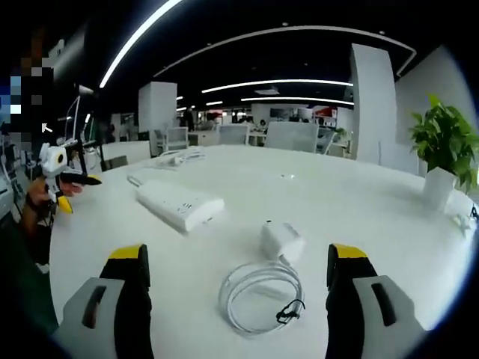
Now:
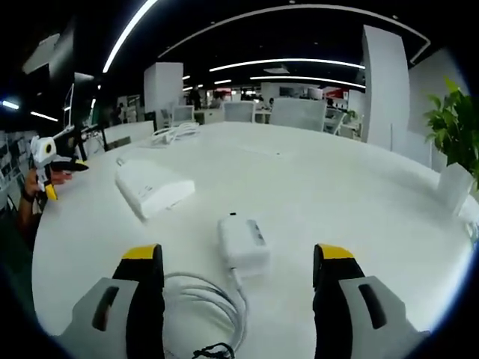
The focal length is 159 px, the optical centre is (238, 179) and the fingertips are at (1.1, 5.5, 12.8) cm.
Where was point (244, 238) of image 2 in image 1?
[285, 234]
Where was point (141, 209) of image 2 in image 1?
[184, 223]
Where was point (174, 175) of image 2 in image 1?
[201, 193]
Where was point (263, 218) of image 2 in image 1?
[292, 222]
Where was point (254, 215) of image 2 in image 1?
[285, 220]
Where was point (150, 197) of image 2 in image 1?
[192, 213]
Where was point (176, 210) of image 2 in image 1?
[212, 223]
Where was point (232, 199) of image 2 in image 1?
[257, 212]
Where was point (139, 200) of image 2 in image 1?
[180, 216]
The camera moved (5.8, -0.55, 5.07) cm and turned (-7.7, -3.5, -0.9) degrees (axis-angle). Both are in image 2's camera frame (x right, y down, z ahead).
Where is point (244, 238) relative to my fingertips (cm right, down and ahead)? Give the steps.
In image 1: (285, 234)
Lens distortion: too large to triangulate
Depth by eye ≈ 11.7 cm
Right of the camera ≈ 0.4 cm
Down from the camera ≈ 4.6 cm
Offset = (right, down, depth) - fingertips = (0.4, 4.6, 11.7) - (1.1, 5.5, 12.8) = (-0.7, -0.9, -1.1) cm
Between the fingers? yes
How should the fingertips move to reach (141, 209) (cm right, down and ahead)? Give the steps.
In image 1: (184, 223)
Lens distortion: too large to triangulate
Depth by eye ≈ 17.3 cm
Right of the camera ≈ -12.4 cm
Down from the camera ≈ 3.8 cm
Offset = (right, down, depth) - fingertips = (-12.4, 3.8, 17.3) - (1.1, 5.5, 12.8) = (-13.5, -1.7, 4.5) cm
Between the fingers? no
